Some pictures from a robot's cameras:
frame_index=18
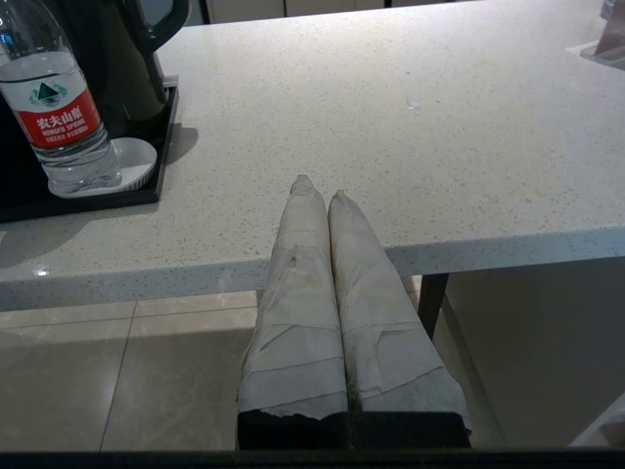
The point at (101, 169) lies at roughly 358 millimeters from the camera.
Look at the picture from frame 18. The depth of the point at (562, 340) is 769 millimeters.
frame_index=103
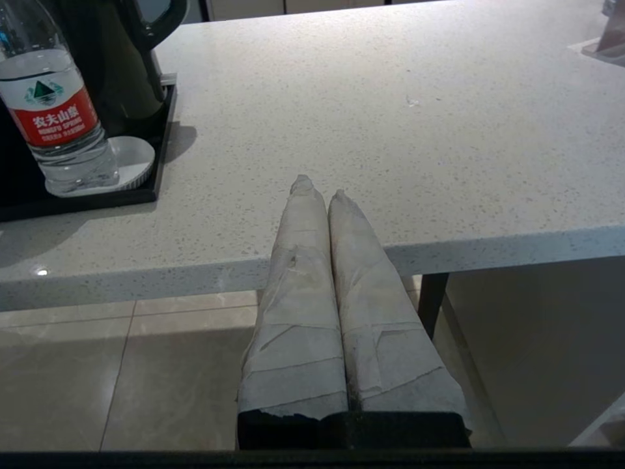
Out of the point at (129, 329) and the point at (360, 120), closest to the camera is the point at (360, 120).
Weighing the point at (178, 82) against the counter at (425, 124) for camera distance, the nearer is the counter at (425, 124).
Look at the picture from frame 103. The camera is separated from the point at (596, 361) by 693 millimeters.
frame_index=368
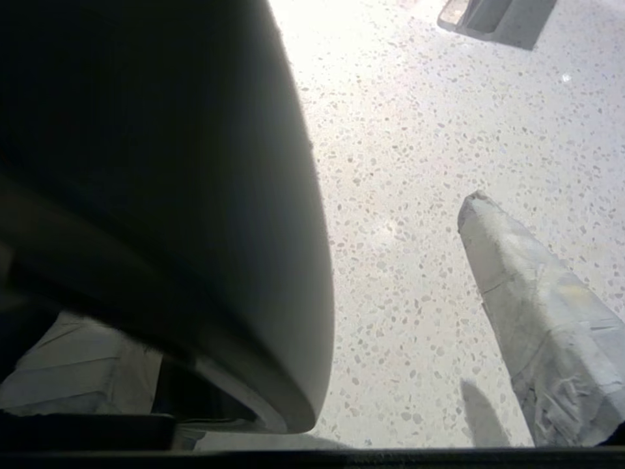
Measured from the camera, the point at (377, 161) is 279 millimeters away.
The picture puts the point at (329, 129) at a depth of 292 millimeters.
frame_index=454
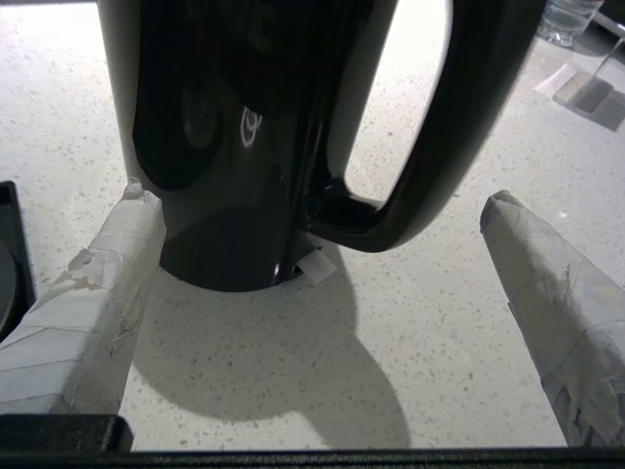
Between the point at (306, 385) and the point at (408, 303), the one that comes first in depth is the point at (306, 385).
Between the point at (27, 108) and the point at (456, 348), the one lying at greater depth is the point at (27, 108).
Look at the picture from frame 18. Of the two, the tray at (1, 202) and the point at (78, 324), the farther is the point at (78, 324).
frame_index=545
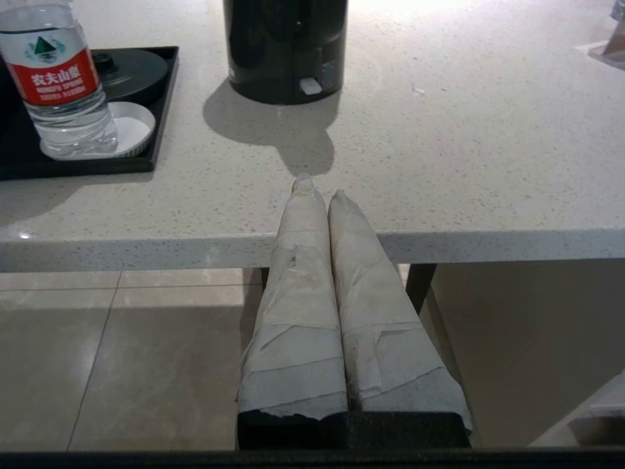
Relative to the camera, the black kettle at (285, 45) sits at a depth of 410 millimeters.
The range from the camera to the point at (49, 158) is 366 millimeters.
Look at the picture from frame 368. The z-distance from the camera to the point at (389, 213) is 259 millimeters.
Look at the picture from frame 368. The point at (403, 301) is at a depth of 231 millimeters.
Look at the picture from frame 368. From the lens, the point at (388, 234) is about 252 millimeters away.
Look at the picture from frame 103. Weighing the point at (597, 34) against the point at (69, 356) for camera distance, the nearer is the point at (597, 34).
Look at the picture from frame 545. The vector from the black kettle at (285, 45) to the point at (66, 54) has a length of 196 millimeters.
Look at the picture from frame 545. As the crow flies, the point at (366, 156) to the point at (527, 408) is 714 millimeters.
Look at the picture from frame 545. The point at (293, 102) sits 458 millimeters from the camera.
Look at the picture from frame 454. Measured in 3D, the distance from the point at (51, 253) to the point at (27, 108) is 149 millimeters.
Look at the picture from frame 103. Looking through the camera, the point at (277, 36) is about 646 millimeters away.
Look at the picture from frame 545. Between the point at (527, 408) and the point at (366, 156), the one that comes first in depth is the point at (366, 156).
